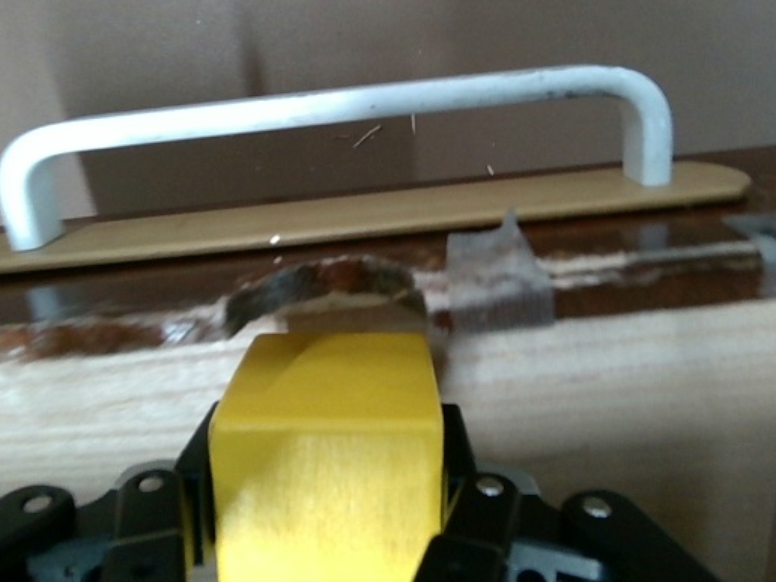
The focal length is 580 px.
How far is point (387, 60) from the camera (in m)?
0.278
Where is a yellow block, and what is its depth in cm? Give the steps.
Pixel: (325, 438)
Endpoints: (211, 457), (441, 457)
Size in pixels = 441 - 211 = 230 px
True size: about 4.7 cm
Depth = focal length * true size / size in pixels = 580 * 4.7 / 230 = 11.9 cm
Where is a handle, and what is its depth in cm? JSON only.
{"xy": [24, 175], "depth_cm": 14.7}
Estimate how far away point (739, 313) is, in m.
0.188
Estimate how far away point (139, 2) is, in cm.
26.8
